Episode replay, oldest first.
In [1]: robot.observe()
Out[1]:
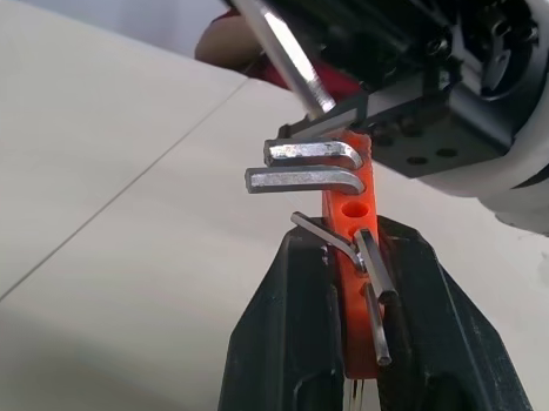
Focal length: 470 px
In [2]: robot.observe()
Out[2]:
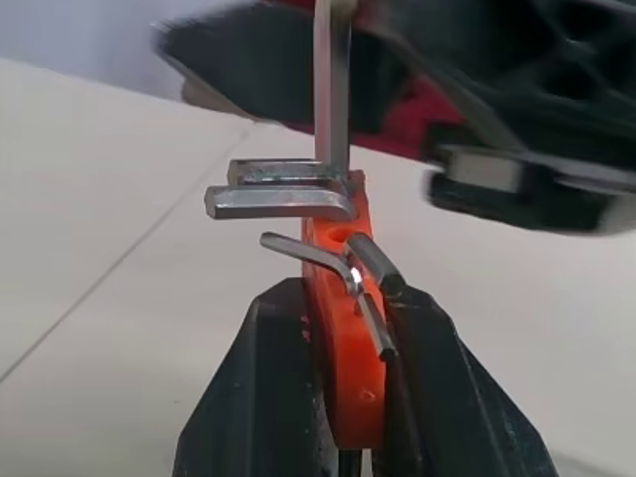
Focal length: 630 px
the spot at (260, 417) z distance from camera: 0.064m.
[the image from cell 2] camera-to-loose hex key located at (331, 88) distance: 0.087m.
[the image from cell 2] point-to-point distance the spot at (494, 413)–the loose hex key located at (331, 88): 0.047m.
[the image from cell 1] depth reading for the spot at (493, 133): 0.113m.
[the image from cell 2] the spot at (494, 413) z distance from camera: 0.068m.
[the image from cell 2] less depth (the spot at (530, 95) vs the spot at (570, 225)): The spot at (530, 95).
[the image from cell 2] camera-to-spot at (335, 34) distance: 0.085m.
